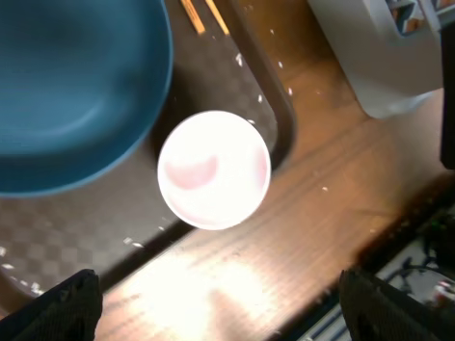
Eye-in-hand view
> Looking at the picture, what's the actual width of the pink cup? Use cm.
Roughly 7.8 centimetres
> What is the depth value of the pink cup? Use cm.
Roughly 23.6 centimetres
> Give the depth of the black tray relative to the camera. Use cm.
Roughly 25.1 centimetres
